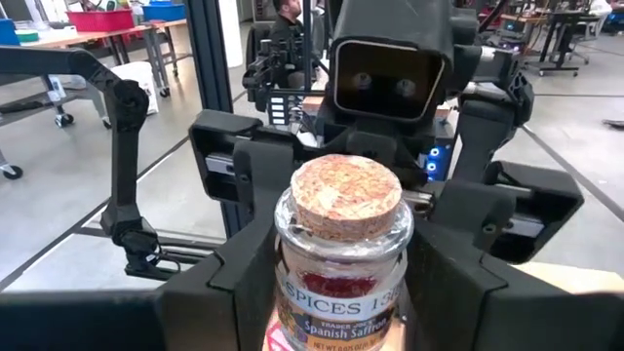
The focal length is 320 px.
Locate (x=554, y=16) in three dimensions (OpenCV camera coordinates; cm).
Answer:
(381.6, -245.7, 491.5)

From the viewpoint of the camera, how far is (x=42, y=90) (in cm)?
342.0

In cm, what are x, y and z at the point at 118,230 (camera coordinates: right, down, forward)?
(-39.0, 11.6, 64.0)

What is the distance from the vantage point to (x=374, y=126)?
159mm

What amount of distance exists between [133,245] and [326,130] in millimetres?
643

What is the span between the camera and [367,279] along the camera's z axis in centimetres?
8.1

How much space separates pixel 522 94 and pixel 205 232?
79.89 inches

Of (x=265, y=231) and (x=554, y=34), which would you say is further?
(x=554, y=34)

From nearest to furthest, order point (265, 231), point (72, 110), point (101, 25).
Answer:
point (265, 231), point (101, 25), point (72, 110)

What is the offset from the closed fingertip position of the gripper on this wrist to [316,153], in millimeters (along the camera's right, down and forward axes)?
(-7, -29, 54)

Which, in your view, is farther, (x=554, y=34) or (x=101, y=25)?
(x=554, y=34)

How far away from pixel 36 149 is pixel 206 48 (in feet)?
12.71

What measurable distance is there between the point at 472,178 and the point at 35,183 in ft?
11.02

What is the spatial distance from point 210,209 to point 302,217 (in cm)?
238.4

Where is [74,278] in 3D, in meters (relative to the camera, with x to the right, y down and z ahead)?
(-1.330, 0.593, 1.772)

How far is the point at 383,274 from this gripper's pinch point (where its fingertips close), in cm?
2.9

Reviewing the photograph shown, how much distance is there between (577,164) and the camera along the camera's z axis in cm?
273.9

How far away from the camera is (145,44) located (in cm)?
426.4

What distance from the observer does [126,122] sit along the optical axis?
1.998 feet

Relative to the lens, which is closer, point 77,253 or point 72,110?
point 77,253

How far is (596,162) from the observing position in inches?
108.77

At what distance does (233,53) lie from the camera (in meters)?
5.36

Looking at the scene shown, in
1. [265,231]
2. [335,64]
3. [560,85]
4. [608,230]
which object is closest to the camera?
[265,231]

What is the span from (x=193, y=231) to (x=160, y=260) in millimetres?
1500

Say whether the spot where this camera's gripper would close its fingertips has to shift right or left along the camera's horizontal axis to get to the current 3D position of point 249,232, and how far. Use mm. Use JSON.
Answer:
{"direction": "left", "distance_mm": 27}

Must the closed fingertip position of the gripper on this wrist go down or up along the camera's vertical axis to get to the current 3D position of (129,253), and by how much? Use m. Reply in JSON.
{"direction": "down", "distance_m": 0.153}

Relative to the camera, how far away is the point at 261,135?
6.31 inches
